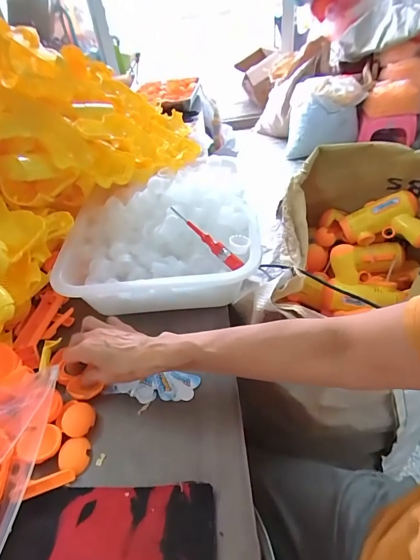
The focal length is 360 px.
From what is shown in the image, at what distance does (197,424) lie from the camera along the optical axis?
1.328 ft

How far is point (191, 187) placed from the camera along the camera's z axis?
57.7cm

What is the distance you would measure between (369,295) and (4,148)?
64.3cm

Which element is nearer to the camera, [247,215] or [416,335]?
[416,335]

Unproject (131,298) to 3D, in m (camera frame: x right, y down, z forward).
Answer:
(-0.110, 0.027, 0.503)

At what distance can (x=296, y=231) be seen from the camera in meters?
0.674

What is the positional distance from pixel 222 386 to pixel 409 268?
0.520m

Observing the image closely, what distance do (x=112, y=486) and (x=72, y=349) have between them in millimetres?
158

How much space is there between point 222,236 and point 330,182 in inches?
13.18

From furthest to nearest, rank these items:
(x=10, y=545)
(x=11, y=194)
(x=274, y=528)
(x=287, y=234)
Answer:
(x=287, y=234) > (x=11, y=194) > (x=274, y=528) > (x=10, y=545)

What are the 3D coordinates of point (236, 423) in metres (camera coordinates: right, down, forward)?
(0.030, 0.162, 0.403)

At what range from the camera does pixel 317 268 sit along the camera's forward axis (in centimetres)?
75.1

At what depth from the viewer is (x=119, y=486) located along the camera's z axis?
365 mm

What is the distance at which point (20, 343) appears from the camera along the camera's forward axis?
1.713ft

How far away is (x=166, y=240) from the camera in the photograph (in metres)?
0.562

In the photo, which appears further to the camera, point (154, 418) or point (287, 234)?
point (287, 234)

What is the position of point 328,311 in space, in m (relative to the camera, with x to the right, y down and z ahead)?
(0.219, 0.058, 0.661)

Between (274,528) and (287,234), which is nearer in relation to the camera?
(274,528)

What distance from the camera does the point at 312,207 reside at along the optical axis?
813 mm

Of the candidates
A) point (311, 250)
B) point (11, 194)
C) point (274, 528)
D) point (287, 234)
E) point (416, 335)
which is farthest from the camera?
point (311, 250)

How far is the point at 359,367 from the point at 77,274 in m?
0.414

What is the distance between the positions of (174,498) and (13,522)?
161mm

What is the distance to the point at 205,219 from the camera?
546 mm
